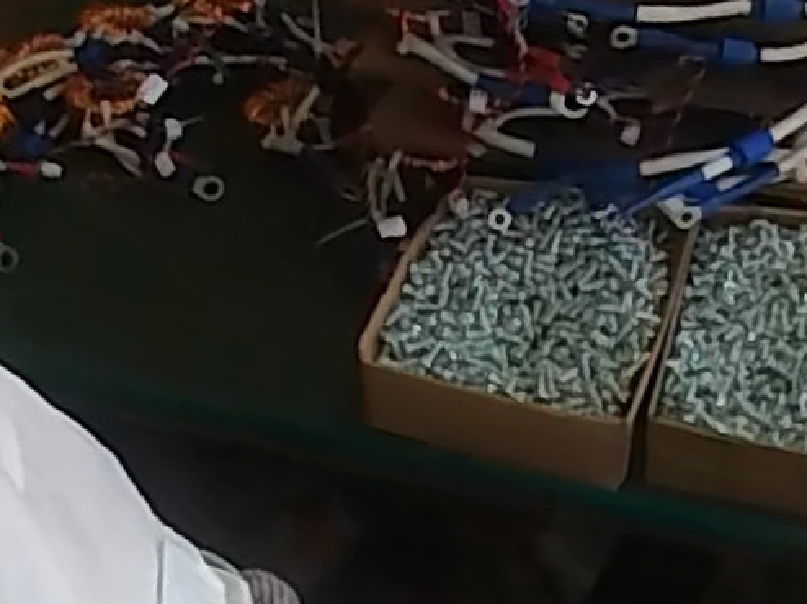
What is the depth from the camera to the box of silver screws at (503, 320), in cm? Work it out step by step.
Edges: (376, 299), (655, 369)
Real size across the view ≈ 15.2 cm
Apparent size = √((655 - 376)² + (369 - 299)²) = 288 px
Focal length ≈ 1130 px
Distance from the camera = focal length · real size / apparent size = 1130 · 15.2 / 288 = 59.6 cm
